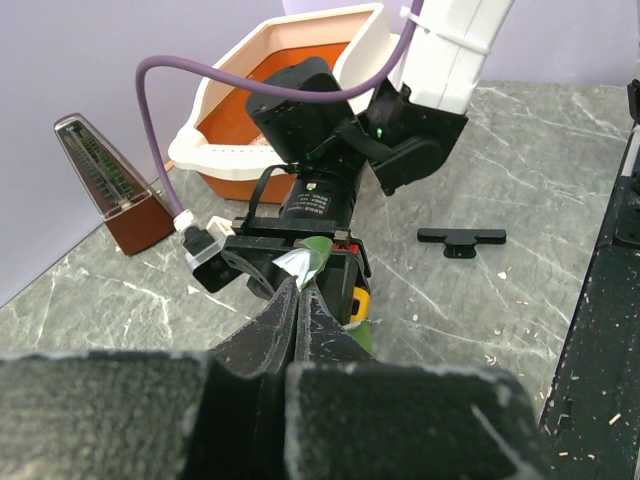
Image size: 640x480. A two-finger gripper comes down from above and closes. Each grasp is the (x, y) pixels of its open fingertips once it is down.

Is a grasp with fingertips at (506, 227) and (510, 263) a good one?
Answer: No

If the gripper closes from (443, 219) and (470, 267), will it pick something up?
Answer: Yes

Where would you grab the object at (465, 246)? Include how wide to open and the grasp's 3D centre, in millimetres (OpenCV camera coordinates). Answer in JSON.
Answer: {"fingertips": [[459, 260], [460, 226]], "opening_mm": 55, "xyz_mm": [167, 0, 462]}

